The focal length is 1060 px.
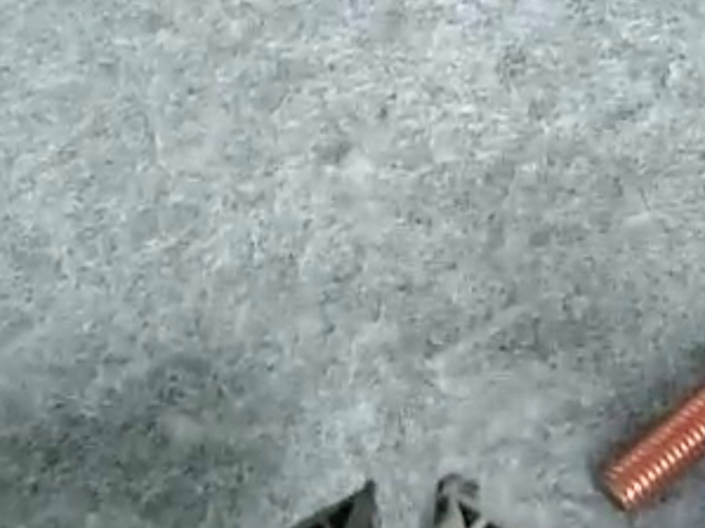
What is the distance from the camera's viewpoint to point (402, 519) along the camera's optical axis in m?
0.18

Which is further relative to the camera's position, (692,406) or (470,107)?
(470,107)

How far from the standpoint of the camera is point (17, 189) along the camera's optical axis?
214 mm

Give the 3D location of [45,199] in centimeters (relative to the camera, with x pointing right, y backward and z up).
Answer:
(-5.9, -21.3, 1.2)

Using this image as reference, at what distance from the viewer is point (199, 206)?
0.21 metres

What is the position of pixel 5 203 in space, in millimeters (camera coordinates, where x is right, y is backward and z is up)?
(-67, -213, 11)

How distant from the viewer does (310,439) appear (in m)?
0.19

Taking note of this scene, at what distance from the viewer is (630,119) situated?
0.22 m

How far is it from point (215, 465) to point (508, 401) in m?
0.06

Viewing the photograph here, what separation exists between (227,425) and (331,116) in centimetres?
6.8

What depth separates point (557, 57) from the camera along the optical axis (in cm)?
22.7

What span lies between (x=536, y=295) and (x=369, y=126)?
49 millimetres

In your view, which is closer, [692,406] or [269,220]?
[692,406]

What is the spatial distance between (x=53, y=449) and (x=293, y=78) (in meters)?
0.09

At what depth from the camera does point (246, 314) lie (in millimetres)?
202

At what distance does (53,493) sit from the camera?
0.19 metres

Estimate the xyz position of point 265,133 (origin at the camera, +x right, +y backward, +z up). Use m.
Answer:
(-0.017, -0.219, 0.026)

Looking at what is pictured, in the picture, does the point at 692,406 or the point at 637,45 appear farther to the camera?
the point at 637,45

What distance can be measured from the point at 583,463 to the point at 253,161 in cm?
8.8

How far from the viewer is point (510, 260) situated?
0.21 metres

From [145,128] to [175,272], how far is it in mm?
32
